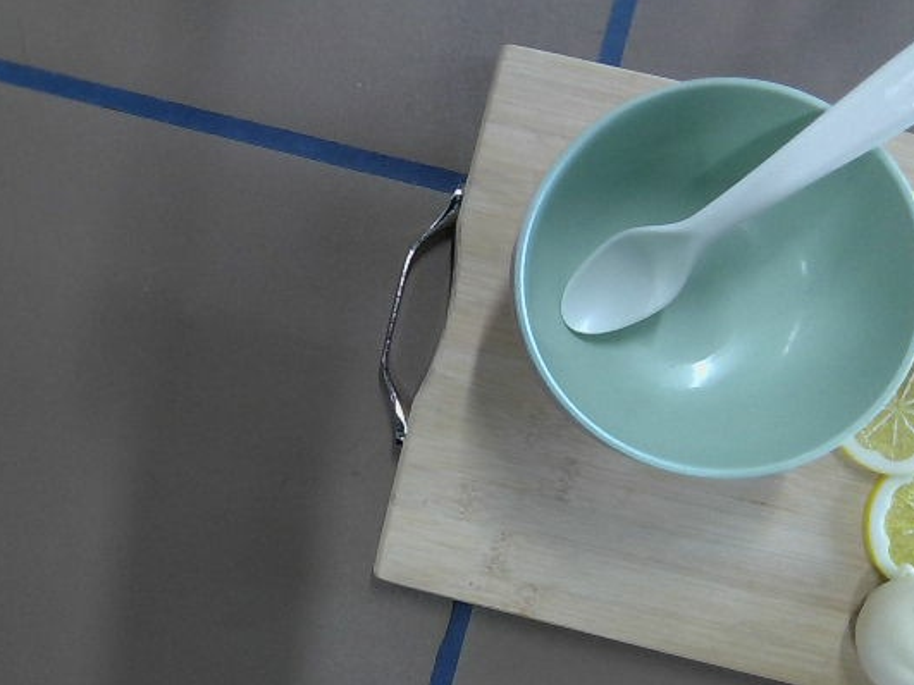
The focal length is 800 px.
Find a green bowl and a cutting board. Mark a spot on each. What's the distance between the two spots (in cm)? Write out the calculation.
Green bowl: pixel (790, 336), depth ≈ 30.9 cm
Cutting board: pixel (522, 517), depth ≈ 34.8 cm
Difference in the image plane ≈ 12.4 cm
Depth difference = 34.8 - 30.9 = 3.9 cm
Total distance = sqrt(difference in the image plane^2 + depth difference^2) = sqrt(12.4^2 + 3.9^2) = 13.0 cm
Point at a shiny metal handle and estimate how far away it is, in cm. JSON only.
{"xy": [400, 419], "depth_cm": 35.5}
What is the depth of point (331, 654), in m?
0.361
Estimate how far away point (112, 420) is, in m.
0.364
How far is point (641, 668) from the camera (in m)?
0.356
